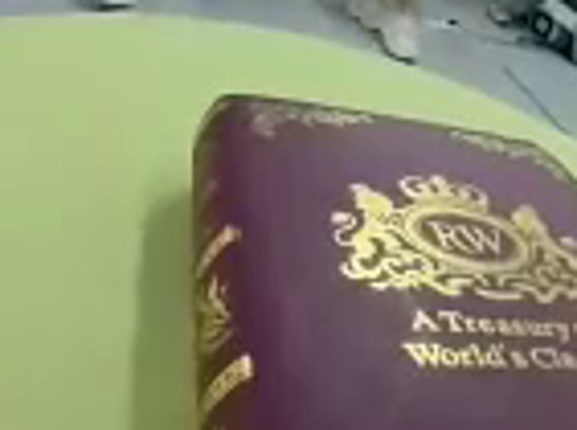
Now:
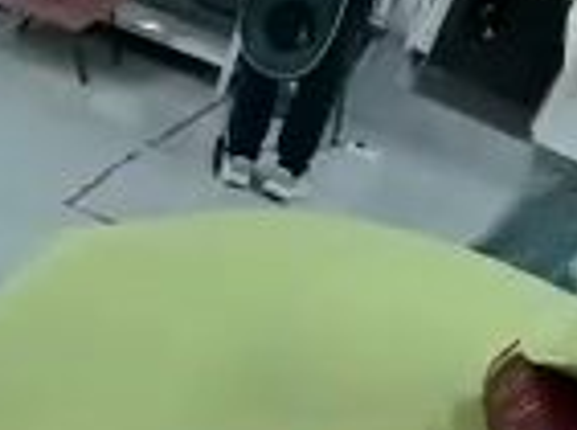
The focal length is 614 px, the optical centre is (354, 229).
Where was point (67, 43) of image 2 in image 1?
out of view
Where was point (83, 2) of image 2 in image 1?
out of view
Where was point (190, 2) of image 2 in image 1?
out of view
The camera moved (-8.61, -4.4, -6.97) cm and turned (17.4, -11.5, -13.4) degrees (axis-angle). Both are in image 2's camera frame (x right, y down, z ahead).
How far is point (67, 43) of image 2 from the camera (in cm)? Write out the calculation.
Same point in image 1: out of view, so can't triangulate
Depth by eye: about 287.8 cm
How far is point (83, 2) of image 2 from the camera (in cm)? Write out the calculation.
Same point in image 1: out of view, so can't triangulate
Depth by eye: about 241.4 cm
